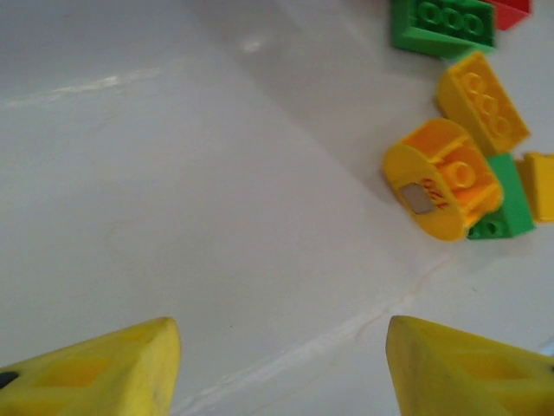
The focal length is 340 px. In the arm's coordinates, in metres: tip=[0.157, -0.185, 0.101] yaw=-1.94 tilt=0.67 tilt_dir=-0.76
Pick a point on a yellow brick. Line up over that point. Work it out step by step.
Yellow brick: at (541, 184)
Where the gripper would land: (234, 301)
Gap right in the picture: about 0.177 m
Gap up in the picture: about 0.063 m
Picture right, in the arm's axes = (cos(yaw), sin(yaw)) = (cos(-1.94), sin(-1.94)) = (-0.361, -0.933)
Picture up, in the arm's axes = (-sin(yaw), cos(yaw)) = (0.933, -0.361)
Move = gap right * picture right + gap up * picture up = 0.177 * (-0.361, -0.933) + 0.063 * (0.933, -0.361) = (-0.005, -0.188) m
Target = tip + move = (0.157, -0.185) + (-0.005, -0.188) = (0.152, -0.373) m
Distance to move = sqrt((-0.005)^2 + (-0.188)^2) = 0.188 m
Lined up to begin with (within 0.02 m)? 0.188 >= 0.02, so no
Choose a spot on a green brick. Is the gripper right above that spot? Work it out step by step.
Green brick: at (511, 207)
Where the gripper would land: (234, 301)
Gap right in the picture: about 0.153 m
Gap up in the picture: about 0.048 m
Picture right, in the arm's axes = (cos(yaw), sin(yaw)) = (cos(-1.94), sin(-1.94)) = (-0.361, -0.933)
Picture up, in the arm's axes = (-sin(yaw), cos(yaw)) = (0.933, -0.361)
Move = gap right * picture right + gap up * picture up = 0.153 * (-0.361, -0.933) + 0.048 * (0.933, -0.361) = (-0.010, -0.160) m
Target = tip + move = (0.157, -0.185) + (-0.010, -0.160) = (0.147, -0.345) m
Distance to move = sqrt((-0.010)^2 + (-0.160)^2) = 0.160 m
Lined up (within 0.02 m)? 0.160 >= 0.02, so no
